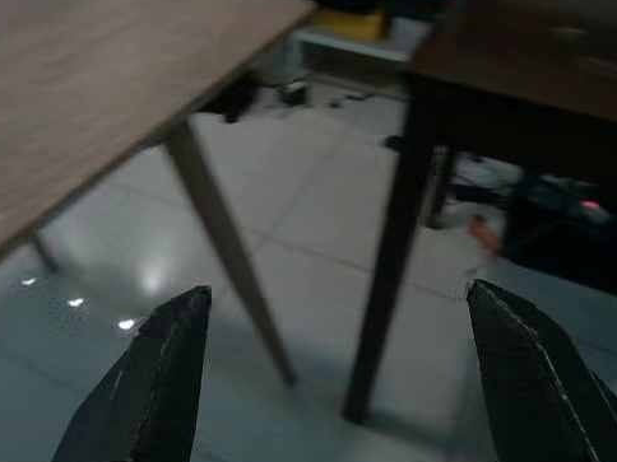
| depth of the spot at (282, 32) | 476 mm |
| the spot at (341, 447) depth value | 881 mm |
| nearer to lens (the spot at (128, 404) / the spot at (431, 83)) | the spot at (128, 404) |
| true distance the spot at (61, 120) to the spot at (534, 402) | 343 mm |
